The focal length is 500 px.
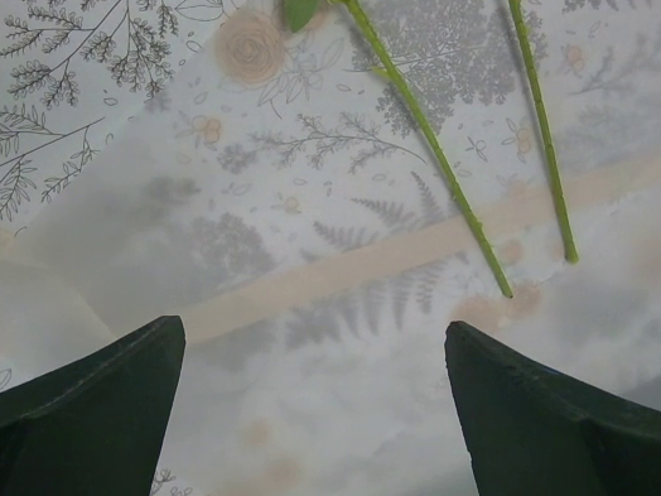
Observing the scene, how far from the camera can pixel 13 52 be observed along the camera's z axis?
0.857 feet

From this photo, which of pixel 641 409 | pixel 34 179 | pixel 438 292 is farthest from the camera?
pixel 438 292

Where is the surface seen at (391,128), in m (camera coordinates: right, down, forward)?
(0.038, -0.075, 0.317)

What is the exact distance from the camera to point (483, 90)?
0.325 metres

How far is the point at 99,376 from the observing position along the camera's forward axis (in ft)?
0.305

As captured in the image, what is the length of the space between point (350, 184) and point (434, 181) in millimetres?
58

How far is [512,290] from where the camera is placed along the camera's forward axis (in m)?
0.361

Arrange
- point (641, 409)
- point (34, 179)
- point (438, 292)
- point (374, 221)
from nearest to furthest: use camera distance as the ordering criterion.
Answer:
1. point (641, 409)
2. point (34, 179)
3. point (374, 221)
4. point (438, 292)

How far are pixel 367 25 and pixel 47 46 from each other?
0.176 meters

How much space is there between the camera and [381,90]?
0.310 metres

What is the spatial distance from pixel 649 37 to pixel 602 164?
0.288ft

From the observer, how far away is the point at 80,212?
0.284m

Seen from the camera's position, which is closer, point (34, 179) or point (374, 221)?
point (34, 179)

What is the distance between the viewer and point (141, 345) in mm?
115

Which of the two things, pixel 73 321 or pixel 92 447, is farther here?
pixel 73 321

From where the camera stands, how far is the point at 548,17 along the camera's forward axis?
0.325m

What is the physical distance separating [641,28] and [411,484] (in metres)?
0.363

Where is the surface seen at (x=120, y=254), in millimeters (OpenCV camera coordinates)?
(-127, 4, 294)

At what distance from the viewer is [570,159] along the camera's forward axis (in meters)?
0.350

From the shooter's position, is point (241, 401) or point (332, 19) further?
point (241, 401)

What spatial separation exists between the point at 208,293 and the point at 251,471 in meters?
0.136

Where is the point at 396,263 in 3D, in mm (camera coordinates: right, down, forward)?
(45, 10, 336)

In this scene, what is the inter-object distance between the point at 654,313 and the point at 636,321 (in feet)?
0.054
